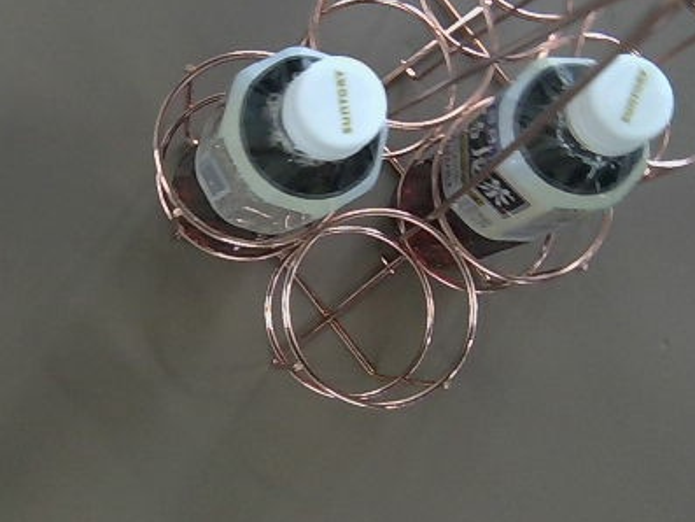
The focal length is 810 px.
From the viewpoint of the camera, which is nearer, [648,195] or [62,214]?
[62,214]

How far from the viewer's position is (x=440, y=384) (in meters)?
0.477

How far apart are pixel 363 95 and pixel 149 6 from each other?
0.236 m

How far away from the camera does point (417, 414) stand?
0.474 metres

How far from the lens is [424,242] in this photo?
0.447m

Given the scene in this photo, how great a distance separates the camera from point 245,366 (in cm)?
46.1

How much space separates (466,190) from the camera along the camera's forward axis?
34.8 cm

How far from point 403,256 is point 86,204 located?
0.608ft

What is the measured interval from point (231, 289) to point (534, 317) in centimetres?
18.1

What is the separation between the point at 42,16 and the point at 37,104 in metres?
0.053

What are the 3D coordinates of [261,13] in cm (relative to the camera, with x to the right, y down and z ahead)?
(-5.2, -15.0, 49.0)

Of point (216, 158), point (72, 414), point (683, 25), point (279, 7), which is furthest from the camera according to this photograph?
point (683, 25)

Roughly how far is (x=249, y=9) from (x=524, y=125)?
8.86 inches

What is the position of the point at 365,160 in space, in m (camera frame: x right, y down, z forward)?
(0.007, -0.040, 0.322)

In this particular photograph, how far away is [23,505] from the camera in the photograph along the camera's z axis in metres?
0.430

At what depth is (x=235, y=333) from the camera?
0.462 metres

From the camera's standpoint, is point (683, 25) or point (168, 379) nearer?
point (168, 379)

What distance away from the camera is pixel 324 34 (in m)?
0.496

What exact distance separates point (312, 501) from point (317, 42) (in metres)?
0.270

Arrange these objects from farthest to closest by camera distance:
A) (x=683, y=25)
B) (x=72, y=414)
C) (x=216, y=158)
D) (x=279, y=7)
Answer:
(x=683, y=25)
(x=279, y=7)
(x=72, y=414)
(x=216, y=158)

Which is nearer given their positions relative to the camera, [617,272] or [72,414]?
[72,414]

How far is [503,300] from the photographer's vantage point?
0.492m

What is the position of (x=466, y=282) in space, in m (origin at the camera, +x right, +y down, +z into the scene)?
(0.064, 0.012, 0.448)
